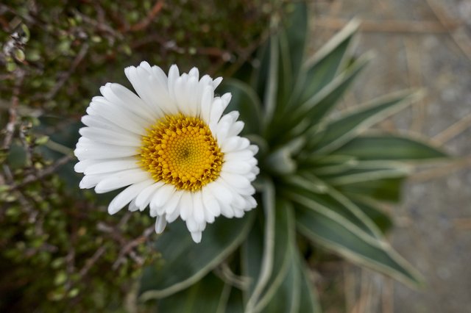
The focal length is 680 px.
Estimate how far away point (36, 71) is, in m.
0.185
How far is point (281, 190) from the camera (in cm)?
23.2
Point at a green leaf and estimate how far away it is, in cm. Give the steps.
Pixel: (353, 243)
Edge pixels: (296, 212), (421, 281)
Span in the image = √((421 - 296)² + (281 - 212)²) = 143 px
Real span ≈ 4.7 cm
Depth = focal length · real span / span in the image = 680 · 4.7 / 143 = 22.3 cm
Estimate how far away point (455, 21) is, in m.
0.305
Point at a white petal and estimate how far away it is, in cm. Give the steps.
Pixel: (104, 151)
Edge pixels: (73, 153), (136, 150)
Span in the image = √((136 - 73)² + (153 - 150)²) = 63 px
Real span ≈ 1.4 cm
Depth = focal length · real span / span in the image = 680 · 1.4 / 63 = 15.1 cm
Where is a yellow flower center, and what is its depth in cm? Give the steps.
Pixel: (181, 153)
Edge pixels: (143, 136), (220, 170)
Span in the image = √((220 - 143)² + (170 - 136)²) = 84 px
Real span ≈ 2.0 cm
Depth = focal length · real span / span in the image = 680 · 2.0 / 84 = 16.2 cm
